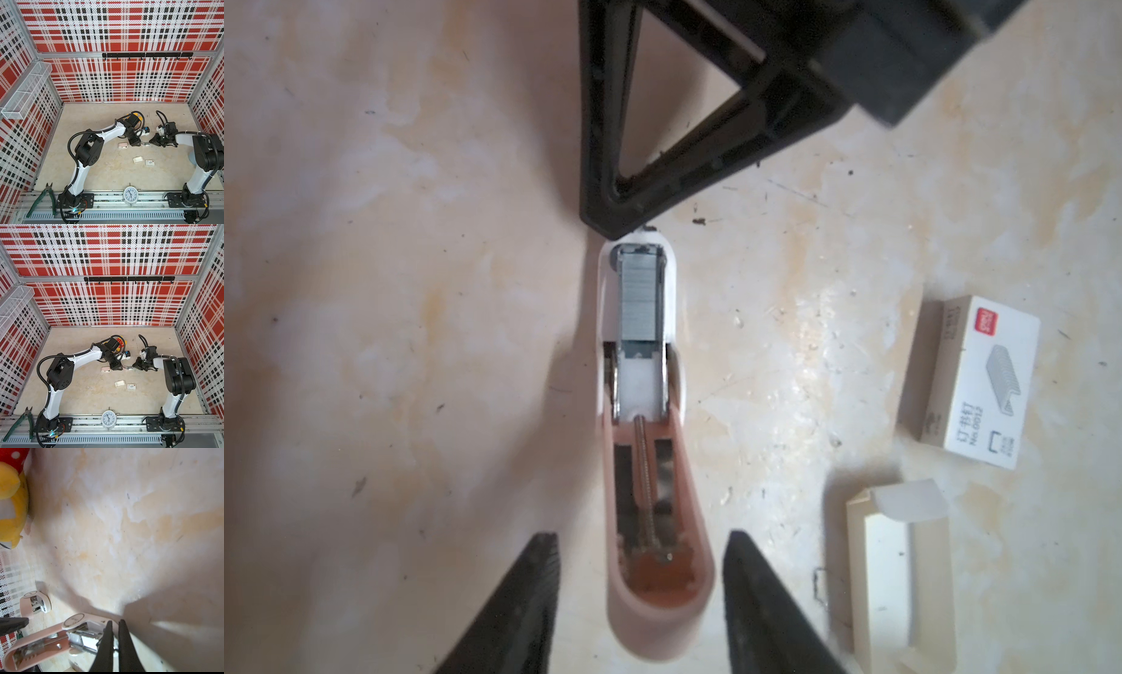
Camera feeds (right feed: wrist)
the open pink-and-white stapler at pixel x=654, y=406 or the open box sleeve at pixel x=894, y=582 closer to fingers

The open pink-and-white stapler.

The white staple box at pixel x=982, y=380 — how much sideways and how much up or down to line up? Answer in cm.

Right: 12.6 cm, then up: 0.4 cm.

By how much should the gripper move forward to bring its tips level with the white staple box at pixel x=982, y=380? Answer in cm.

6.2 cm.

